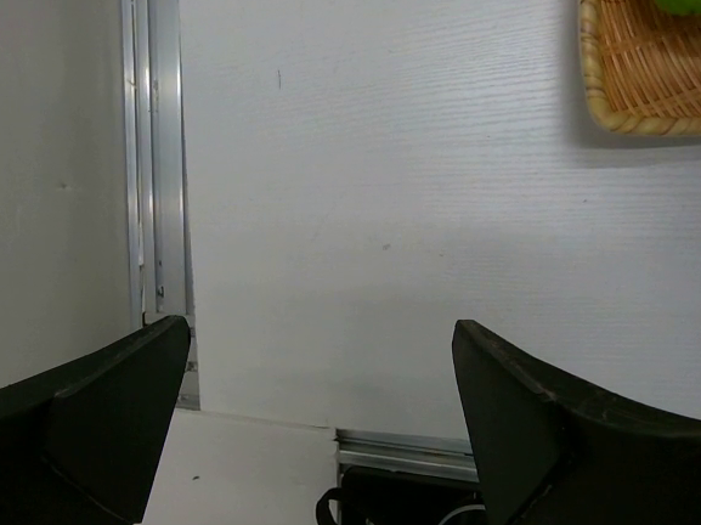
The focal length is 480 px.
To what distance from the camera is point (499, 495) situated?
0.348 feet

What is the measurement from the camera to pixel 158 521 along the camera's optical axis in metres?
0.38

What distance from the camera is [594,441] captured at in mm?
68

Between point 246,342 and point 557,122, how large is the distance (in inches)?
10.20

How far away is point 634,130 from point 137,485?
0.27 m

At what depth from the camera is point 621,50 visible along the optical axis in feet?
0.85

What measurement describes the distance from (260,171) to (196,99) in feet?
0.25

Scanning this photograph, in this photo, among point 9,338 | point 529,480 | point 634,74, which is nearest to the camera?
point 529,480

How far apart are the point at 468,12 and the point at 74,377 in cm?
30.4

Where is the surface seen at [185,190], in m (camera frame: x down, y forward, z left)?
(-0.059, 0.383, 0.134)

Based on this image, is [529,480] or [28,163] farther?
[28,163]

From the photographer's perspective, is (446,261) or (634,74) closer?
(634,74)

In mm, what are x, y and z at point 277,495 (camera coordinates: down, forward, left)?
(177, 355, 55)

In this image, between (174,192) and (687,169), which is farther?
(174,192)

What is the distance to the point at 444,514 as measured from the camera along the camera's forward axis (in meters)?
0.32

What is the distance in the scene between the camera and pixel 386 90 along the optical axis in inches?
12.54

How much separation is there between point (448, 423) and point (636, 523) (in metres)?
0.27

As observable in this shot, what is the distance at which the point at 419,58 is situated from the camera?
31.2cm

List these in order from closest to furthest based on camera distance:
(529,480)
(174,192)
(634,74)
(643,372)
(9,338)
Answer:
1. (529,480)
2. (634,74)
3. (643,372)
4. (9,338)
5. (174,192)

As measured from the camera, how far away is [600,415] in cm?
7.5

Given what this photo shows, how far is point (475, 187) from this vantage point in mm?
308

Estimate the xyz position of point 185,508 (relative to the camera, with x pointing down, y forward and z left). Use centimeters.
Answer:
(20.1, 37.7, 13.5)

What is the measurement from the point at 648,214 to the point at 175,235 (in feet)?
1.11
